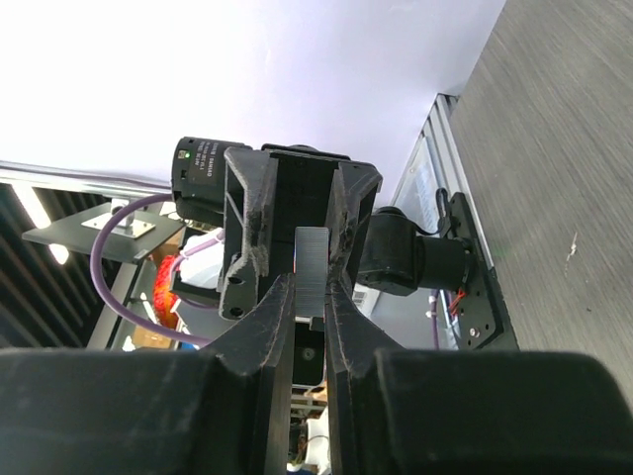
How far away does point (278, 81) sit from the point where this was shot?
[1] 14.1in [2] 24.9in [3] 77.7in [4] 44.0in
2
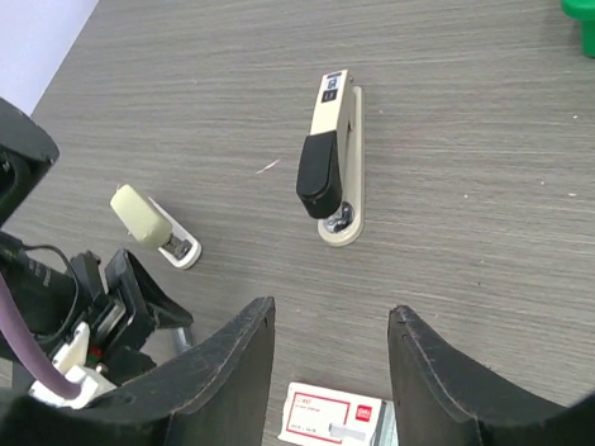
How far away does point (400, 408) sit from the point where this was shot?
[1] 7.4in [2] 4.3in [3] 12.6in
2
